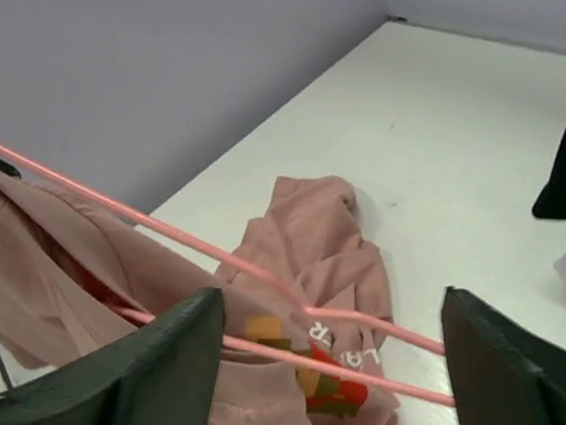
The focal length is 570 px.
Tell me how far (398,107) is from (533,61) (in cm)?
17.2

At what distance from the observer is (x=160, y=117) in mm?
763

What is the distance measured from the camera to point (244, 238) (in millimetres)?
628

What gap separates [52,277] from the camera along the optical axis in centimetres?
27.9

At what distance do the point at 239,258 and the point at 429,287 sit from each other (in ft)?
0.682

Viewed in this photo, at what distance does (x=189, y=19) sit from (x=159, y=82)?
8.9 centimetres

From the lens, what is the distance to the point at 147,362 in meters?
0.096

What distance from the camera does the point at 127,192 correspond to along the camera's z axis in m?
0.776

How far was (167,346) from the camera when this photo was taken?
10.7 centimetres

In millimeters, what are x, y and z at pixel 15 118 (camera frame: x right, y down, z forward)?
(-302, -106, 668)

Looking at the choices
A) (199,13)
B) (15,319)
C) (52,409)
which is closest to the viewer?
(52,409)

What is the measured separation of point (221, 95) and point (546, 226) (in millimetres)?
479

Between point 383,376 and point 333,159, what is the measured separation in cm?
32.0

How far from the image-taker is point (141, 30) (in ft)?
2.330

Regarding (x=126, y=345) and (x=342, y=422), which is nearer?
(x=126, y=345)

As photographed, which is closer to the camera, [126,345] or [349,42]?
[126,345]

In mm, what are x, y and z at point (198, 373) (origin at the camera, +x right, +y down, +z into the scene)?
(-19, 36, 128)

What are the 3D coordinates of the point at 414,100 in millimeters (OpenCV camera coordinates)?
(165, -141, 706)

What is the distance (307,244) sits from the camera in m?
0.563

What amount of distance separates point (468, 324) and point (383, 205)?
48.4 centimetres

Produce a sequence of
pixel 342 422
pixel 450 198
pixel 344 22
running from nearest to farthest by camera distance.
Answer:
pixel 342 422, pixel 450 198, pixel 344 22

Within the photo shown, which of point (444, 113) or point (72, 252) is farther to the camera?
point (444, 113)

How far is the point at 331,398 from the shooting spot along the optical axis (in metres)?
0.380
